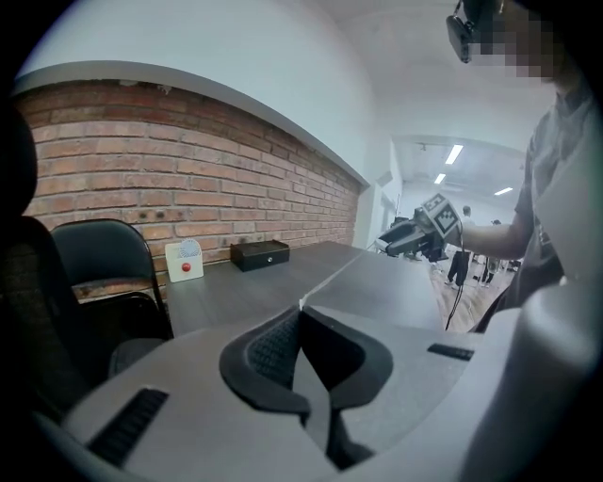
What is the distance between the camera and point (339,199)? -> The z-distance from the camera to point (339,199) is 130.8 cm.
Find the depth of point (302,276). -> Relative to the camera, point (302,276) sits at a depth of 55.7 cm.
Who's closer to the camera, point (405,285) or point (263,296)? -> From the camera's viewpoint, the closer of point (405,285) and point (263,296) is point (263,296).
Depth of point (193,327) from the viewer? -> Along the camera's viewing axis, point (193,327) is 23.5 cm out.
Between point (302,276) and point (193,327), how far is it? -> In the real scene, point (193,327) and point (302,276) are separated by 40.6 cm, point to point.
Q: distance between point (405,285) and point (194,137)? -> The vector from point (405,285) to point (194,137) has a length of 104.5 cm.
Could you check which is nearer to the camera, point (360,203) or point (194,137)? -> Comparing point (360,203) with point (194,137), the nearer to the camera is point (194,137).
